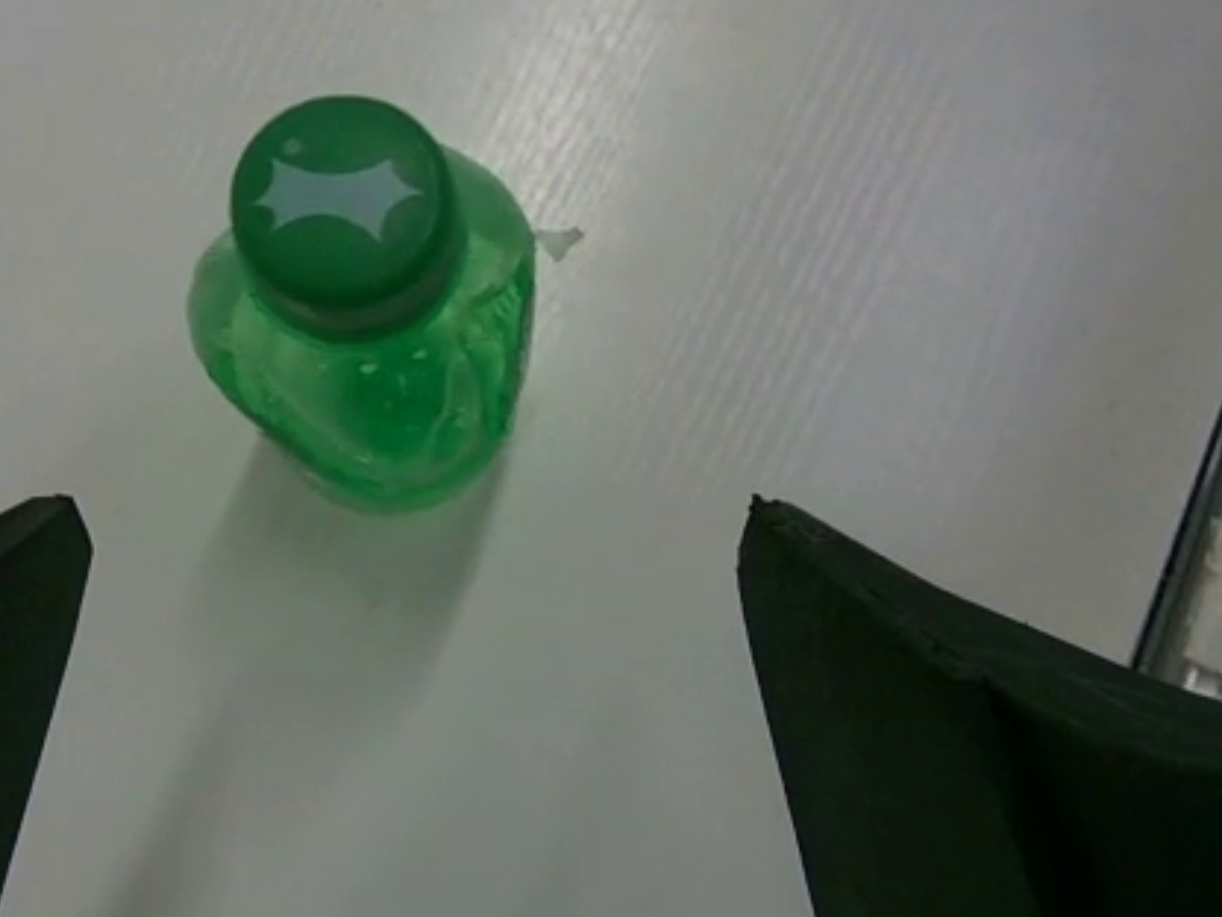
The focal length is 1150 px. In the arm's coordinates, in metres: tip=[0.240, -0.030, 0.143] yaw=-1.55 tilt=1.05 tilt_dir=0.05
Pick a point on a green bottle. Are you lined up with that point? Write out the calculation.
Green bottle: at (362, 318)
Where the gripper would land if lowered straight down: (457, 568)
Gap right in the image ≈ -0.005 m
Gap up in the image ≈ 0.027 m
Image right, in the arm's axes = (cos(yaw), sin(yaw)) = (cos(-1.55), sin(-1.55)) = (0.021, -1.000)
Image up, in the arm's axes = (-sin(yaw), cos(yaw)) = (1.000, 0.021)
Move = gap right * image right + gap up * image up = -0.005 * (0.021, -1.000) + 0.027 * (1.000, 0.021) = (0.027, 0.006) m
New position = tip + move = (0.240, -0.030) + (0.027, 0.006) = (0.267, -0.024) m
Length of the move = sqrt(0.027^2 + 0.006^2) = 0.028 m
Lined up (within 0.02 m)? 0.028 >= 0.02, so no
